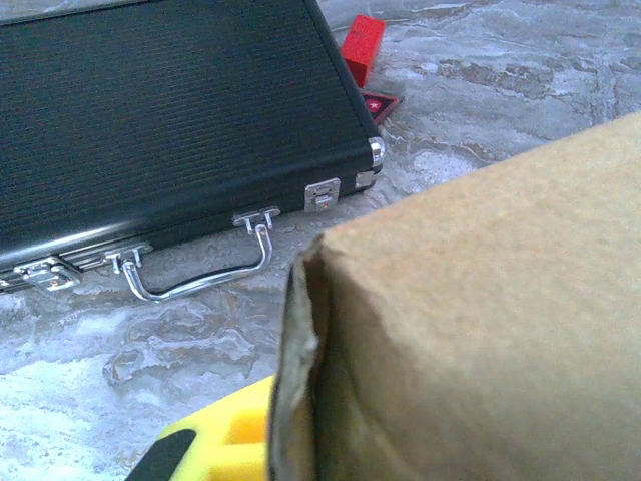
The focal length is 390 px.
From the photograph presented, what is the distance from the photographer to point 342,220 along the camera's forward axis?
326 millimetres

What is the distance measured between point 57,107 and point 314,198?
192mm

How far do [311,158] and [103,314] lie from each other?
0.623 ft

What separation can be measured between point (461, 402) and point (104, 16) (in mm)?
376

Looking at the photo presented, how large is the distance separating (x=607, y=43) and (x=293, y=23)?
35.1 centimetres

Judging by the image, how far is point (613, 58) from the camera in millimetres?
415

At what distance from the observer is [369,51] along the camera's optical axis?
1.179 ft

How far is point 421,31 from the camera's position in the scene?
16.28 inches

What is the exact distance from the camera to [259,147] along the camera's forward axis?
10.72 inches

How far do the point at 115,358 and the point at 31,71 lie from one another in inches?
8.53

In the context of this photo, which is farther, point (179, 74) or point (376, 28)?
point (376, 28)

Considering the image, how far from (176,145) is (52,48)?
0.132 m

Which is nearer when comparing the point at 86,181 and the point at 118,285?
the point at 86,181

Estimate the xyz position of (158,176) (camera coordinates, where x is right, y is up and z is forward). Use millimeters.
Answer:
(-111, 43, 260)

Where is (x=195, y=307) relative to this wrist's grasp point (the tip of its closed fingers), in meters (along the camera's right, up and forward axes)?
(-0.098, -0.014, 0.200)

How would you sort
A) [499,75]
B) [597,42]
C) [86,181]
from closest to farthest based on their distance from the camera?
[86,181]
[499,75]
[597,42]

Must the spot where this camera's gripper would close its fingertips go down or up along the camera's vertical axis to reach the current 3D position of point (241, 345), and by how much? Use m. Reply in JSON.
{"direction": "down", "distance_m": 0.040}

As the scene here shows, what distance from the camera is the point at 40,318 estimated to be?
28.3cm

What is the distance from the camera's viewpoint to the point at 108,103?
278 millimetres

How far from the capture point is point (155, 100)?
28.1 centimetres

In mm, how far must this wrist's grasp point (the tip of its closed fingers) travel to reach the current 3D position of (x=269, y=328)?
204

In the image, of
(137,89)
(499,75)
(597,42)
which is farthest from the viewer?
(597,42)

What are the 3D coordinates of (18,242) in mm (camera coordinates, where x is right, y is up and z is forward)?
(-188, -1, 238)

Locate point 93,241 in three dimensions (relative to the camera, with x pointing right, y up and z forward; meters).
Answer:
(-0.149, 0.000, 0.251)

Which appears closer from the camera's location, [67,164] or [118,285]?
[67,164]

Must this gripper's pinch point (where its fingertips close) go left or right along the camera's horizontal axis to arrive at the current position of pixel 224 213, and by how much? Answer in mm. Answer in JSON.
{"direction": "left", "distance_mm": 71}

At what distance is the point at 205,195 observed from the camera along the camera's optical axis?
0.854 ft
